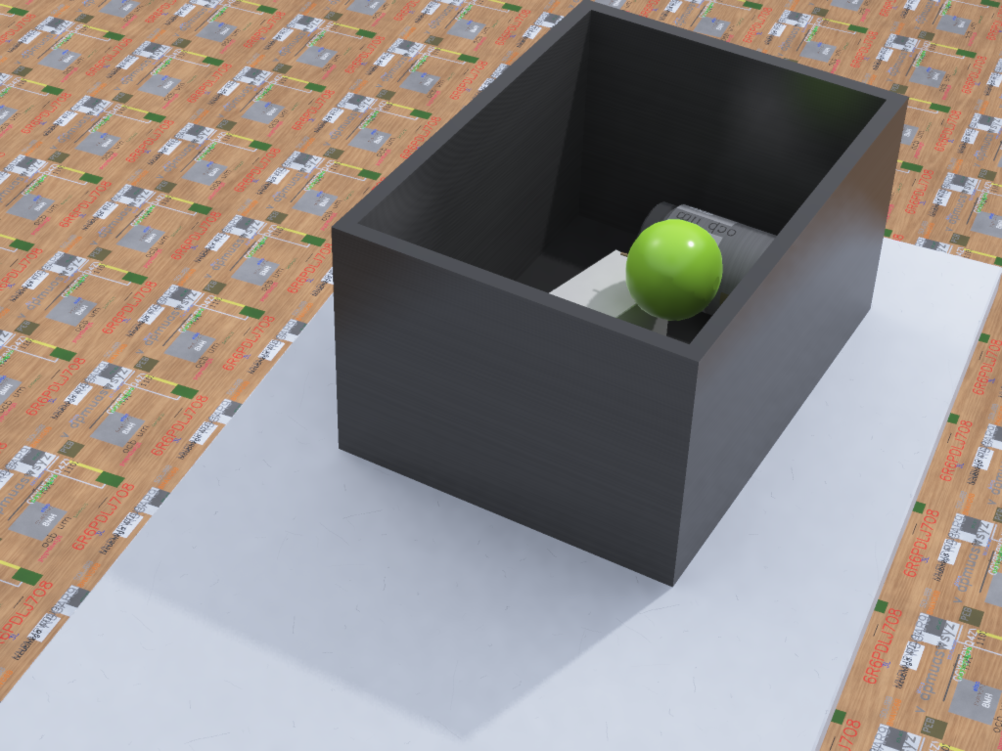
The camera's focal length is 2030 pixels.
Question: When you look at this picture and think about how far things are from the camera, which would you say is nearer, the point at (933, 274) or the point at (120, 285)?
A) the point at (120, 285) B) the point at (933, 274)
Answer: B

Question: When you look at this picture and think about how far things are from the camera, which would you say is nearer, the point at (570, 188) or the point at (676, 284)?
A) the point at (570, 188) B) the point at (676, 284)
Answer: B

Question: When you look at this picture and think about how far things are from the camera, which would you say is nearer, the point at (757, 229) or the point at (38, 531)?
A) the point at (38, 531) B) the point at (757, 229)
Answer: B

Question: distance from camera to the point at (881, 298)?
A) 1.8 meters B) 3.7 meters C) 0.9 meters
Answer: A

